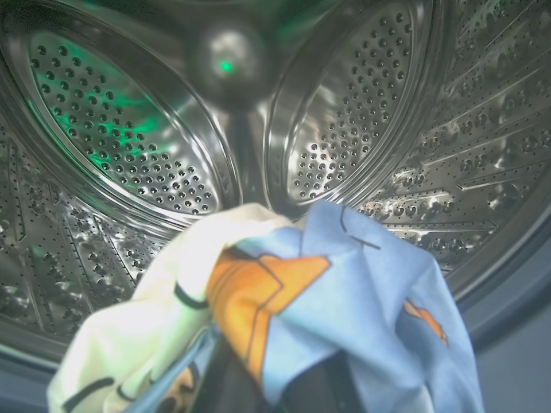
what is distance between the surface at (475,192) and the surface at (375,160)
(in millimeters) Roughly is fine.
The distance of the surface at (475,192) from the surface at (375,160) is about 135 mm.
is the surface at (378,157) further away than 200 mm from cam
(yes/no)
yes
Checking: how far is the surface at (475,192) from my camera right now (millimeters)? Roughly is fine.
From the viewpoint of this photo, the surface at (475,192) is 267 mm away.
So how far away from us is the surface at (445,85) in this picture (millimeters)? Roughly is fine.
Along the camera's viewing axis, the surface at (445,85) is 301 mm out.
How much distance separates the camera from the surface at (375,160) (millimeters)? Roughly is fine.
The estimated depth of the surface at (375,160) from the camera is 377 mm.
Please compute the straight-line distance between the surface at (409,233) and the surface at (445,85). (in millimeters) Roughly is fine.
The straight-line distance between the surface at (409,233) and the surface at (445,85) is 170 mm.
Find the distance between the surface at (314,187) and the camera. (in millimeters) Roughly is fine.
The depth of the surface at (314,187) is 396 mm.
